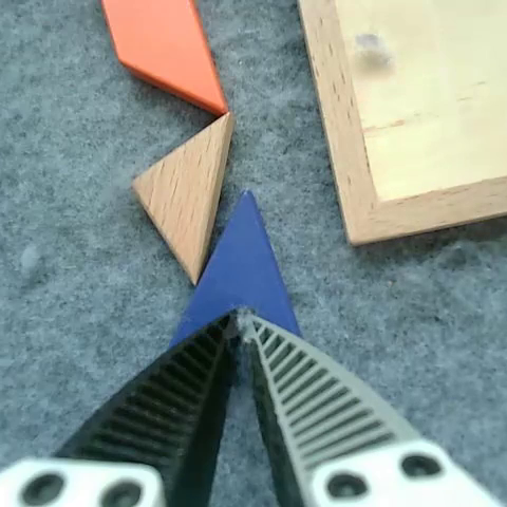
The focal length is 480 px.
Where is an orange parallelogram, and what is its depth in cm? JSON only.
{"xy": [160, 43], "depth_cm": 13.4}
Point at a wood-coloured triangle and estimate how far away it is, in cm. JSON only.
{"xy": [187, 194], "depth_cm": 13.1}
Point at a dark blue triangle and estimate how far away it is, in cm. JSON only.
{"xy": [240, 265], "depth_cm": 12.8}
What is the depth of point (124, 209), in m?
0.143
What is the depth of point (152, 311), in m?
0.140
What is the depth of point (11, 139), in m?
0.149
